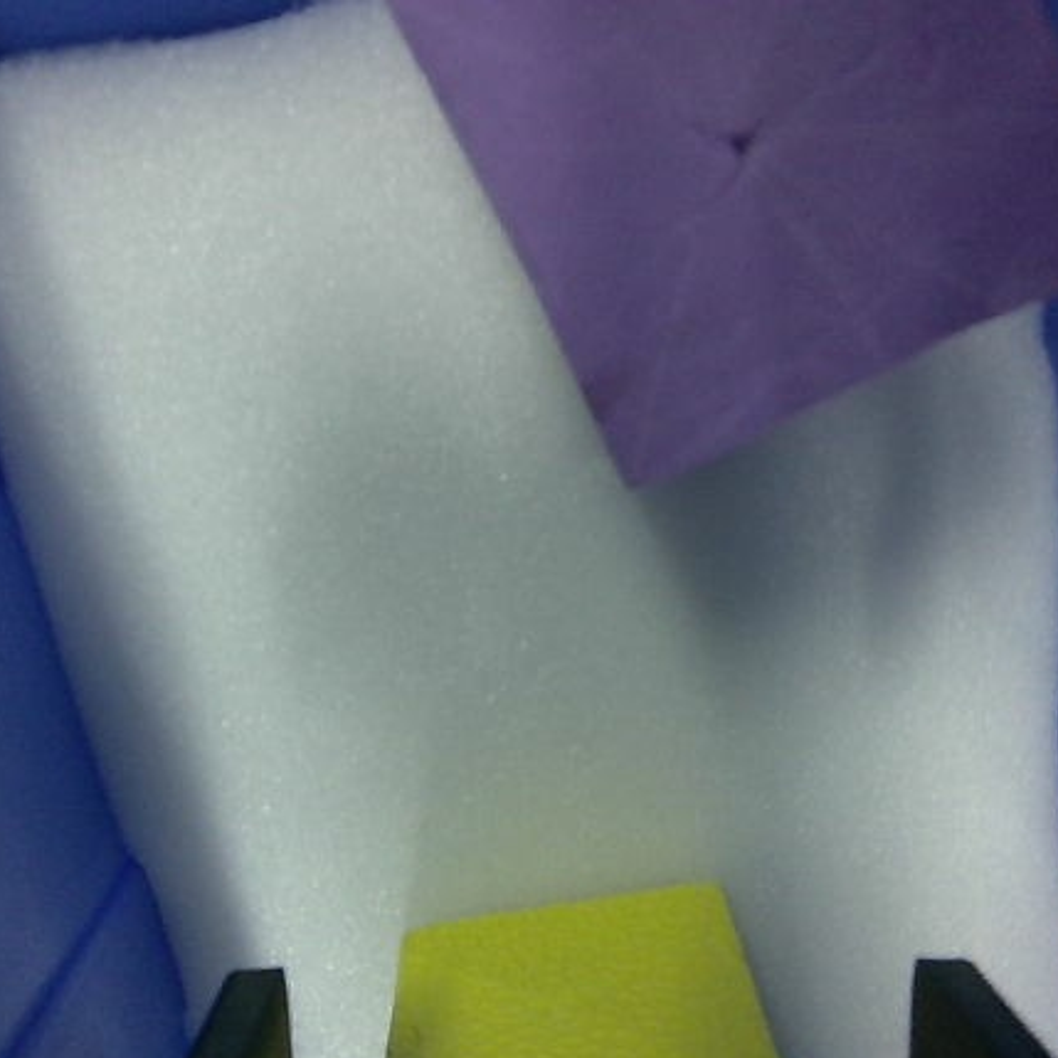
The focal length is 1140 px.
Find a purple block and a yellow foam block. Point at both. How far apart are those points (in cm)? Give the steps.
Purple block: pixel (758, 198), depth ≈ 11.9 cm
Yellow foam block: pixel (573, 1041), depth ≈ 17.9 cm
Offset in the image plane ≈ 11.3 cm
Depth offset = 17.9 − 11.9 = 6.0 cm
Distance = √(offset in the image plane² + depth offset²) = √(11.3² + 6.0²) = 12.8 cm
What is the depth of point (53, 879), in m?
0.184
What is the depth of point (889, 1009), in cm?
21.9
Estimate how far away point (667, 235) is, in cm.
12.0
